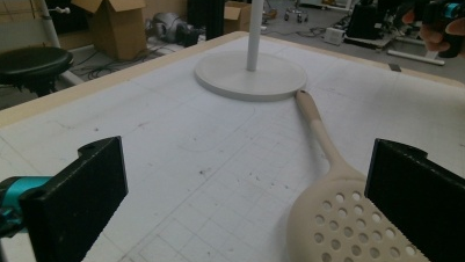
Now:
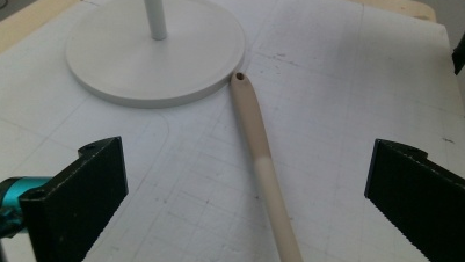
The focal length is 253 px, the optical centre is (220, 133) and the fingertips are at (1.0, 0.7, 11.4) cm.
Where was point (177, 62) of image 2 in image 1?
[262, 81]
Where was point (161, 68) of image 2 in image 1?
[252, 83]
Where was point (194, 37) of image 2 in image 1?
[273, 72]
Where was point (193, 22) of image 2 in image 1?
[272, 66]
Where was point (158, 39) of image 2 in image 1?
[250, 70]
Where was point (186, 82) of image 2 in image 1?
[267, 90]
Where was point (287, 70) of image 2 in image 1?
[335, 96]
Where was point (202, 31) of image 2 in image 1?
[278, 70]
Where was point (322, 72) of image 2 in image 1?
[363, 101]
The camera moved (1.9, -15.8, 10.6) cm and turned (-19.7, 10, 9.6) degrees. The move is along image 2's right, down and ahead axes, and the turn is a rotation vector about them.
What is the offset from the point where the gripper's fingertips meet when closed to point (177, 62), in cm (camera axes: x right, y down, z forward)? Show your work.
Same point in image 1: (262, 81)
Lens distortion: small
Without the rotation = (262, 81) rotated by (19.7, -10, -9.6) degrees = (202, -23)
Shift in y = -23 - 62 = -85 px
Pixels from centre = -23 - 133 = -156 px
Depth = (focal length × move down - pixels from centre × move ahead) / shift = (253 × (-15.8) - (-156) × 10.6) / (-85) = (-3997.4 - (-1653.6)) / (-85) = -2343.8 / (-85) = 27.6 cm
Right of the camera = (x - centre x) × depth / focal length = (177 - 220) × 27.6 / 253 = -4.7 cm
Down from the camera = (y - centre y) × depth / focal length = (62 - 133) × 27.6 / 253 = -7.7 cm
From the fingertips = (right, down, depth) - fingertips = (-4.7, -7.7, 27.6) - (1.0, 0.7, 11.4) = (-5.7, -8.4, 16.2) cm
Between the fingers? no
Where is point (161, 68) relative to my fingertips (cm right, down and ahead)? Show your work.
Same point in image 1: (252, 83)
Lens distortion: small
Without the rotation = (252, 83) rotated by (19.7, -10, -9.6) degrees = (191, -19)
Shift in y = -19 - 68 = -87 px
Pixels from centre = -19 - 133 = -152 px
Depth = (focal length × move down - pixels from centre × move ahead) / shift = (253 × (-15.8) - (-152) × 10.6) / (-87) = (-3997.4 - (-1611.2)) / (-87) = -2386.2 / (-87) = 27.4 cm
Right of the camera = (x - centre x) × depth / focal length = (161 - 220) × 27.4 / 253 = -6.4 cm
Down from the camera = (y - centre y) × depth / focal length = (68 - 133) × 27.4 / 253 = -7.0 cm
From the fingertips = (right, down, depth) - fingertips = (-6.4, -7.0, 27.4) - (1.0, 0.7, 11.4) = (-7.4, -7.7, 16.0) cm
Between the fingers? no
